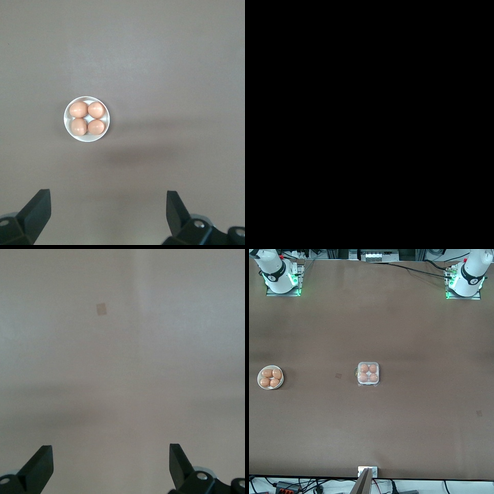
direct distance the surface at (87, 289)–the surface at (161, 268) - 19.5 cm
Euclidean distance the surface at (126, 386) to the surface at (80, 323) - 20.7 cm
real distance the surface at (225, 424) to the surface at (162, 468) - 22.1 cm
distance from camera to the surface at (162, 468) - 56.9 cm
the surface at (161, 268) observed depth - 50.3 cm
